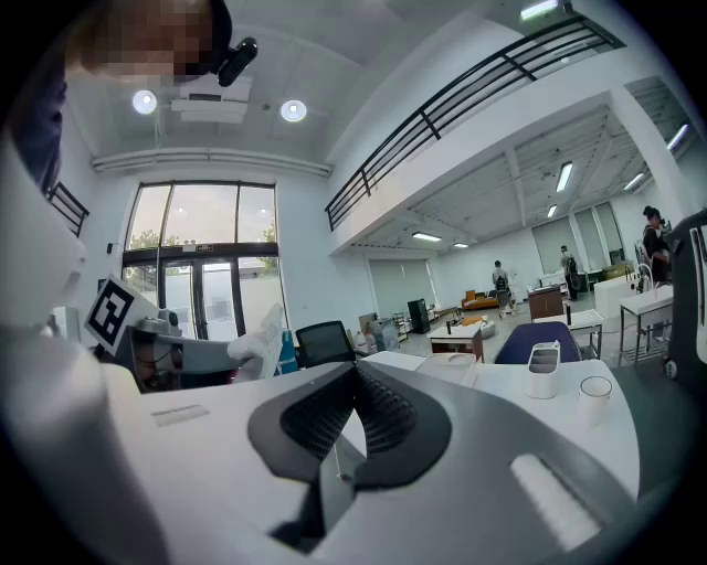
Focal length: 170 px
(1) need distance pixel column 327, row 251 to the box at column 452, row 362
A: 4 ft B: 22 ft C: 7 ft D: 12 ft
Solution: D
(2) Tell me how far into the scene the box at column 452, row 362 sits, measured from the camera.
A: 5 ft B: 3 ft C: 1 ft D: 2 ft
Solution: D
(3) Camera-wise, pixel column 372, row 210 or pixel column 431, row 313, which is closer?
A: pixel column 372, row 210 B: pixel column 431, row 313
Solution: A
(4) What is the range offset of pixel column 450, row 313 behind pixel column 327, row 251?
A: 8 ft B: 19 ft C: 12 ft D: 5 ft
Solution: D
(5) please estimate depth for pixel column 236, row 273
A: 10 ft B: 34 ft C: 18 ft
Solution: A
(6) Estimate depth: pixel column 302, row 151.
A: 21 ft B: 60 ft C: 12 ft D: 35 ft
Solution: C
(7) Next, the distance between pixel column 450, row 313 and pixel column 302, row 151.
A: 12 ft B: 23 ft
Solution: B
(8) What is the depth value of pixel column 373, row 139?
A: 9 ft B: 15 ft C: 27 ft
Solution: A
